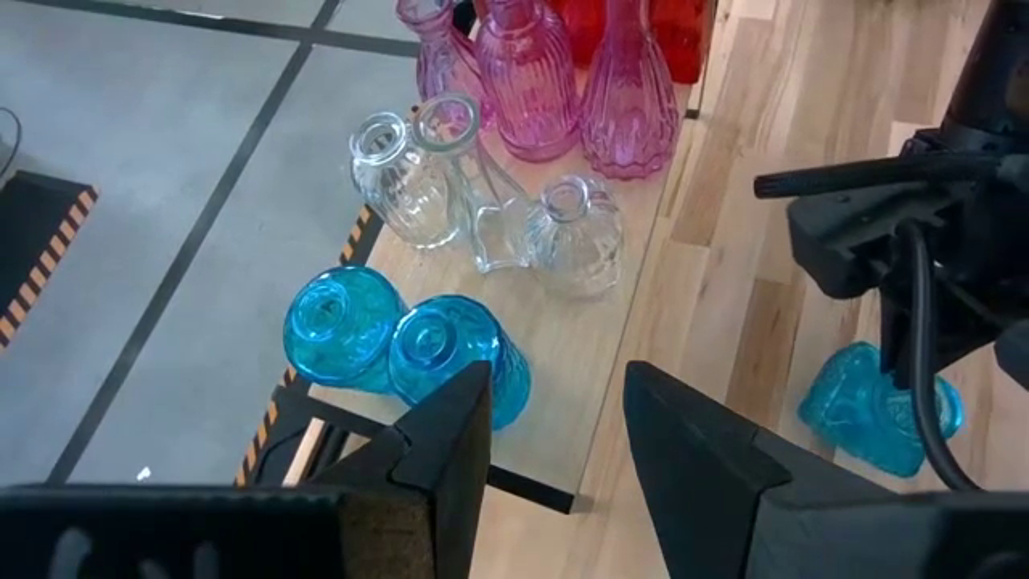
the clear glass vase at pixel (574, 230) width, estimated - 5.8 cm
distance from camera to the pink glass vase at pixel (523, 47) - 31.2 cm
